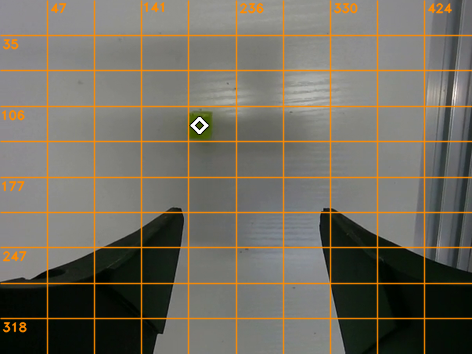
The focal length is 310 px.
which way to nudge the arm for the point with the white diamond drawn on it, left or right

left

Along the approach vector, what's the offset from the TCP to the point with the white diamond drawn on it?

~2.5 inches

